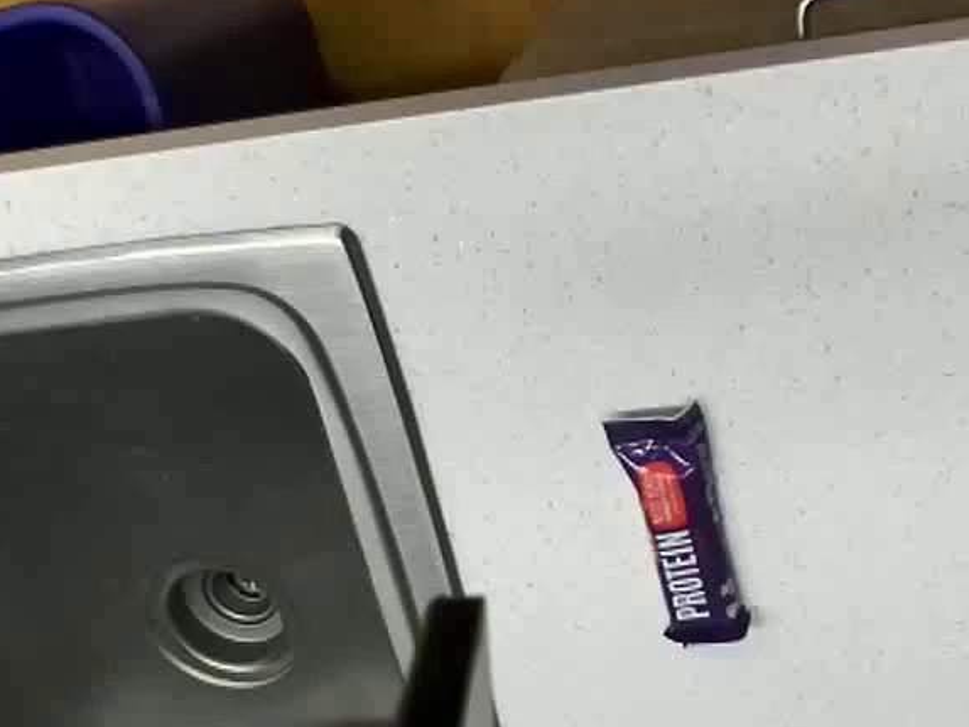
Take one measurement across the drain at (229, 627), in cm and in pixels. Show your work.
Real size ≈ 9.1 cm
Edge pixels: (156, 627), (286, 627)
Size in the image = 286 - 156 = 130 px
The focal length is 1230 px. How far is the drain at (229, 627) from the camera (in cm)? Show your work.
Depth = focal length × real size / size in the image = 1230 × 9.1 / 130 = 86.1 cm
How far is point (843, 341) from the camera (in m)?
0.57
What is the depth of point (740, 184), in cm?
53.6
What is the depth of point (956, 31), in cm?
50.2
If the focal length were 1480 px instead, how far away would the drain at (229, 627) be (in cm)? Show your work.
Depth = focal length × real size / size in the image = 1480 × 9.1 / 130 = 103.6 cm
